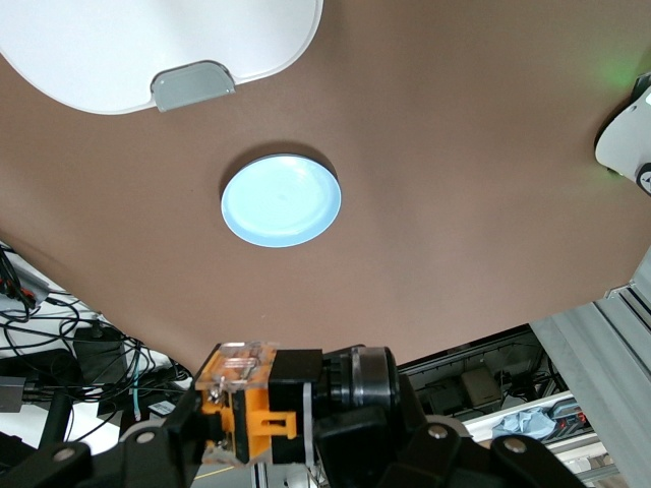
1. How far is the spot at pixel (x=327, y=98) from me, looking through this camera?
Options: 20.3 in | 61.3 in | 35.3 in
20.3 in
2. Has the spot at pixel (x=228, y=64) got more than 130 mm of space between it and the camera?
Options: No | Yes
Yes
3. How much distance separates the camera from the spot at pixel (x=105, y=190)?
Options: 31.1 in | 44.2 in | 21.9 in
21.9 in
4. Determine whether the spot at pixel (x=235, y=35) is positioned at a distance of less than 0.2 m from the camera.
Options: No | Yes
No
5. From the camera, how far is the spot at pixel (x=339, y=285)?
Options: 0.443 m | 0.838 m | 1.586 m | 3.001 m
0.838 m
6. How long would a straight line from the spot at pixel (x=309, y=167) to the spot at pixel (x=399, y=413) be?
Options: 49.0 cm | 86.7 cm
49.0 cm
